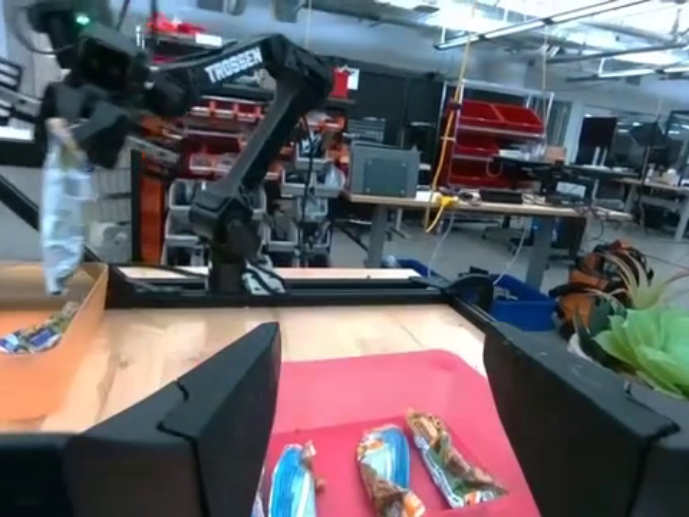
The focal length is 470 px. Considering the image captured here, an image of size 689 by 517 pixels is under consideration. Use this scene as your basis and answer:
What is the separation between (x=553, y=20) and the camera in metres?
4.753

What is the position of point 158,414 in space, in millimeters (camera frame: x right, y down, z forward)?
(-25, 21, 63)

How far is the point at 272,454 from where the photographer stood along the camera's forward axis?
391 mm

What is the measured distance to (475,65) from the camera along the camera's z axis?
5.066 metres

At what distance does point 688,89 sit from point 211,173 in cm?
558.3

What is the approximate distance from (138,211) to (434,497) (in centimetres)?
243.8

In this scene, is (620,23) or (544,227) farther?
(620,23)

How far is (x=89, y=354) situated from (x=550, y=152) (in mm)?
4934

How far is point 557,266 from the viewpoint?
3.759 meters

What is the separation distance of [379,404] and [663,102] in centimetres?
629.0

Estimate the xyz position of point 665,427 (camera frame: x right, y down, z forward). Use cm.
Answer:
(4.2, 2.2, 6.0)

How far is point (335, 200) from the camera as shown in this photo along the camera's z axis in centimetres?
238.3

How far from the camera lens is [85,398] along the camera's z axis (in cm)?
43.5

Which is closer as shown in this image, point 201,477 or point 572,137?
point 201,477

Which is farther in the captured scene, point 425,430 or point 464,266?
point 464,266

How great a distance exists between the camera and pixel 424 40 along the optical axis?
4885mm

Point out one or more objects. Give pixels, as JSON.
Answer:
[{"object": "blue-and-white granola bar", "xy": [62, 216]}]

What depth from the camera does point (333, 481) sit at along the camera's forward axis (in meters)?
0.370
